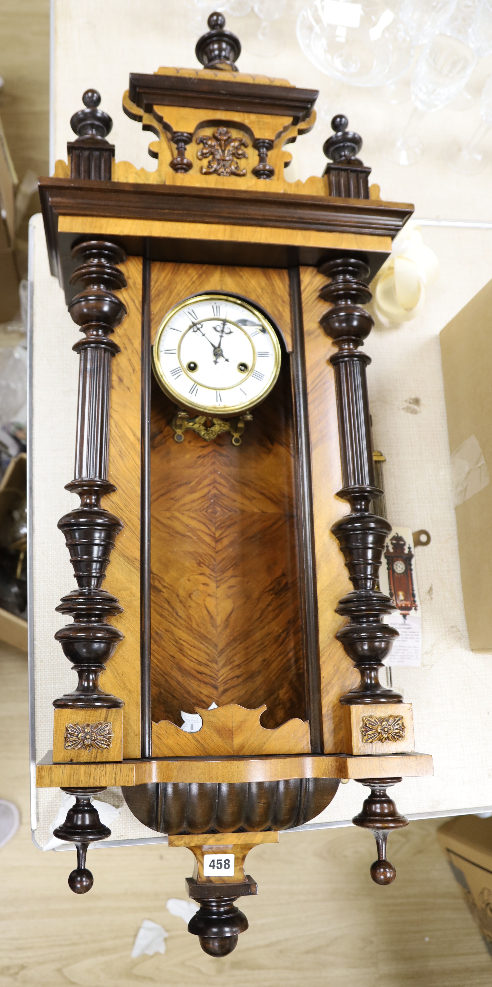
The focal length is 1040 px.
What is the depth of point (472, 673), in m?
1.354
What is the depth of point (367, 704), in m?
1.040
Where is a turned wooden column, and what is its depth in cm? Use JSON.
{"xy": [93, 551], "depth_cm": 103.9}
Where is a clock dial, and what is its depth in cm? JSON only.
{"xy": [216, 354], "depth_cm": 115.9}
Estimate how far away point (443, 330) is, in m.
1.449
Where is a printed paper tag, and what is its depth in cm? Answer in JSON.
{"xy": [402, 598], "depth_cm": 135.8}
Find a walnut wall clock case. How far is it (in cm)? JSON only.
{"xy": [223, 477], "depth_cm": 122.4}
